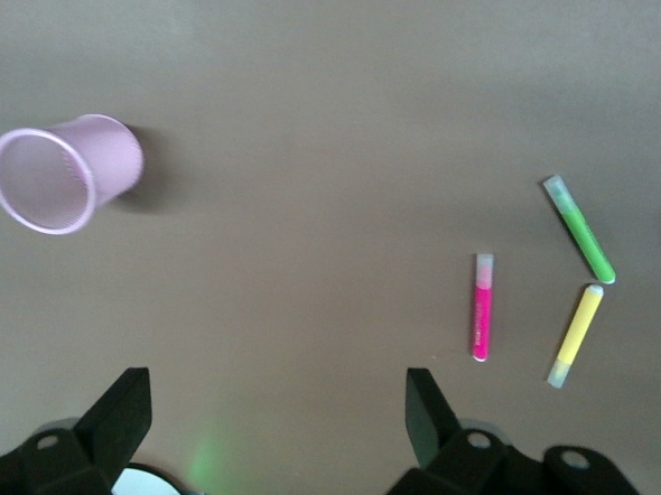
Input: Sideways direction to move the gripper away from the pink marker at (483, 307)?
Output: left
Input: Judging by the picture, is the gripper right of the pink cup at (62, 170) or left of it?
Output: right
Input: Can you tell me whether moving the gripper 110 millimeters forward would bring its fingertips beyond the pink cup at (62, 170)? Yes or no?
Output: no
Input: Vertical direction only, in the image: which way is the pink cup at (62, 170) from the pink marker at (483, 307), up or down?
Output: up
